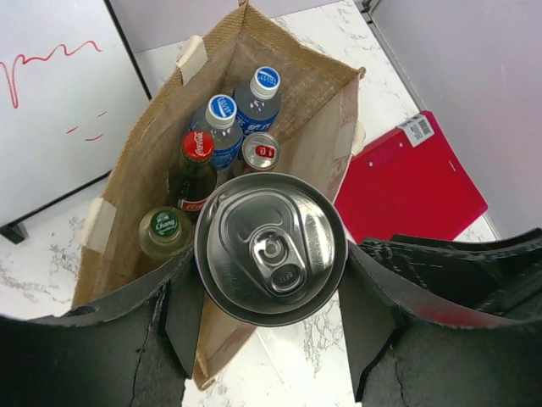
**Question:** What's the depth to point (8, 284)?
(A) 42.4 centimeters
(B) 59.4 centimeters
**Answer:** A

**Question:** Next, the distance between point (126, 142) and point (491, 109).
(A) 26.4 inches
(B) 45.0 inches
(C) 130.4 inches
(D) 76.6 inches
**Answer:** A

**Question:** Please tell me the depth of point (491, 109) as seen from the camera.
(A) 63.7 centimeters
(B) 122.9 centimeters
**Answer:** A

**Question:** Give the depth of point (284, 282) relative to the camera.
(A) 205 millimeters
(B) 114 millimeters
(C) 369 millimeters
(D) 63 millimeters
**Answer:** B

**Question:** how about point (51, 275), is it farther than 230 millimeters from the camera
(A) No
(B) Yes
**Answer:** B

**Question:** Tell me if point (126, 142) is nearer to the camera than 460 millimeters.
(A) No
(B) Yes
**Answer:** B

